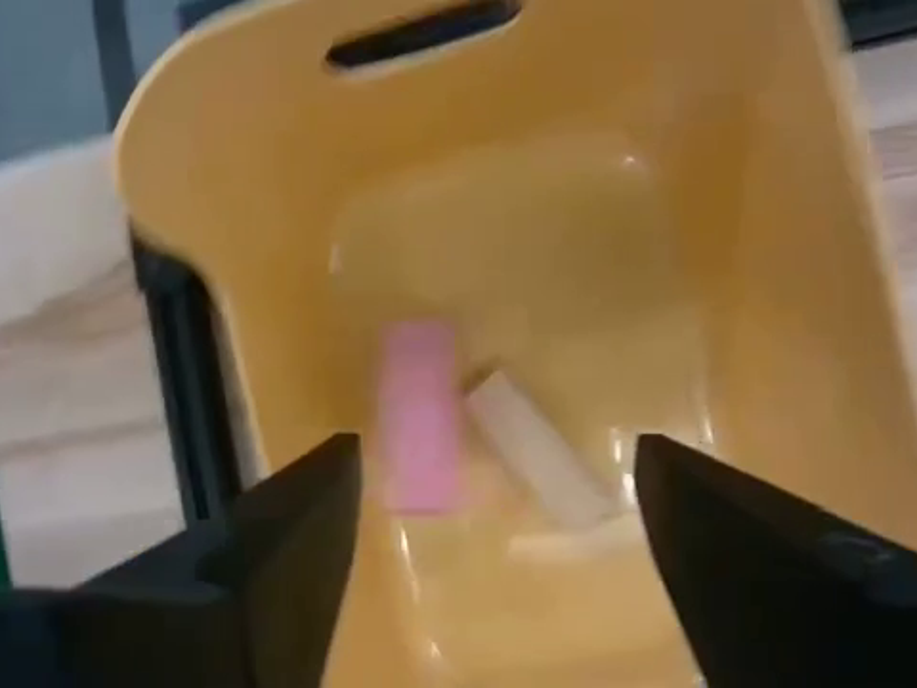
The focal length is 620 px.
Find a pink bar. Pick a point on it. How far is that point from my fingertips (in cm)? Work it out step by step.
Where the fingertips would meet: pixel (502, 458), depth ≈ 11.0 cm
Pink bar: pixel (421, 398), depth ≈ 26.5 cm
Forward = object depth − fingertip depth = 26.5 − 11.0 = 15.5 cm
Right of the fingertips ≈ -2.0 cm
Down from the fingertips ≈ 0.1 cm
Straight-line distance = √(forward² + right² + down²) = √(15.5² + (-2.0)² + 0.1²) = 15.6 cm
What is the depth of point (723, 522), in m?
0.078
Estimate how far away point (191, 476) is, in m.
0.281
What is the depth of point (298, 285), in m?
0.259
